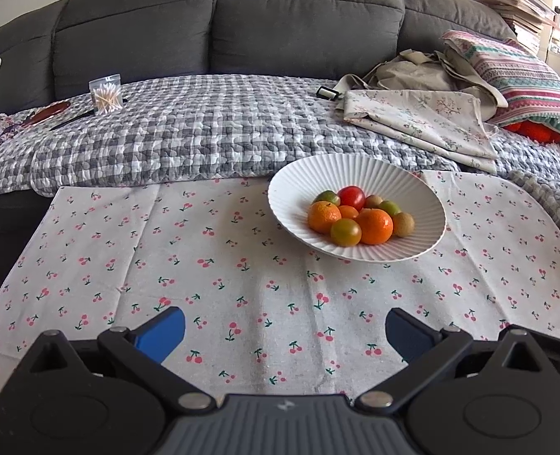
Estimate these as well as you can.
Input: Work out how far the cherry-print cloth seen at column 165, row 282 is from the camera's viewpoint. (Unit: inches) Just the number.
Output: 11.9
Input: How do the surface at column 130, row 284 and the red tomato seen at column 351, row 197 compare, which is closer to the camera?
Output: surface at column 130, row 284
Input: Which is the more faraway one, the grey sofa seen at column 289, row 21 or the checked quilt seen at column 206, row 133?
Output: grey sofa
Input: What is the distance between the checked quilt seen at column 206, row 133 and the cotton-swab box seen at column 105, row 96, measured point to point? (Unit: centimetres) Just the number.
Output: 29.8
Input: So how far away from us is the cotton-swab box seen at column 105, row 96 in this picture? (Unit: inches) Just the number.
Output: 21.1
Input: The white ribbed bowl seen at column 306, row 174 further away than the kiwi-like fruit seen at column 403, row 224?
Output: Yes.
